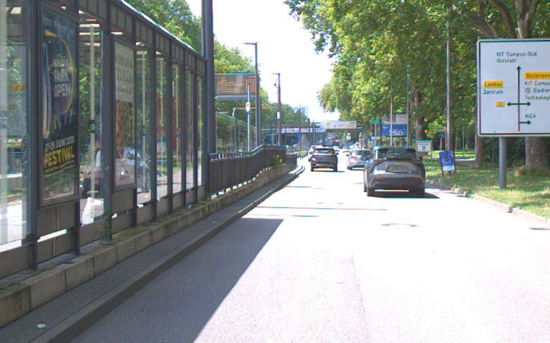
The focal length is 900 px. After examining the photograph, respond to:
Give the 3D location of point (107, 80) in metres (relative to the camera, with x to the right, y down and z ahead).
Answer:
(-2.00, -1.05, 10.92)

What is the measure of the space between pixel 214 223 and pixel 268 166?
18414 millimetres

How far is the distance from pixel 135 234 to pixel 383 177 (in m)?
16.7

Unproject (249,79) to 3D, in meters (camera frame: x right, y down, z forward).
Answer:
(-0.99, -3.37, 34.69)

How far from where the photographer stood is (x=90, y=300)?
27.1 ft

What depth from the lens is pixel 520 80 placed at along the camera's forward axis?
101ft

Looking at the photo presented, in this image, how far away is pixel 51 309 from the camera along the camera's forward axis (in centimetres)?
771

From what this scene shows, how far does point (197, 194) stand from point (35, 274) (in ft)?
32.1

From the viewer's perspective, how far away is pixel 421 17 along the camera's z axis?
44.5 meters

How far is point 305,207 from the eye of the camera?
22981mm

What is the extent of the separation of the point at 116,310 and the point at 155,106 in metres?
5.82

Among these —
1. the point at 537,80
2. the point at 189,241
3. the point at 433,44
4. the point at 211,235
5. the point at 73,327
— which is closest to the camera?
the point at 73,327

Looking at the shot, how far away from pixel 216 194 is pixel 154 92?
738cm

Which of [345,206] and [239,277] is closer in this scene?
[239,277]

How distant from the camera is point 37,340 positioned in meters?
6.55

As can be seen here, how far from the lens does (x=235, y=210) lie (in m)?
19.7

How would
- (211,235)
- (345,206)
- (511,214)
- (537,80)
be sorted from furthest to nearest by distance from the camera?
(537,80) > (345,206) > (511,214) > (211,235)

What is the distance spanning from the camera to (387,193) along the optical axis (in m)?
30.6

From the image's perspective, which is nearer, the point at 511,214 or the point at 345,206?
the point at 511,214

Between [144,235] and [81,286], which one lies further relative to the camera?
[144,235]

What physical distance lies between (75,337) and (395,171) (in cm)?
2134

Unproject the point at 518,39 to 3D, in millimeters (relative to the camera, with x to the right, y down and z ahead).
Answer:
(10191, -5296, 37258)

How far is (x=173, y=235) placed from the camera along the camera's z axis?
14037mm
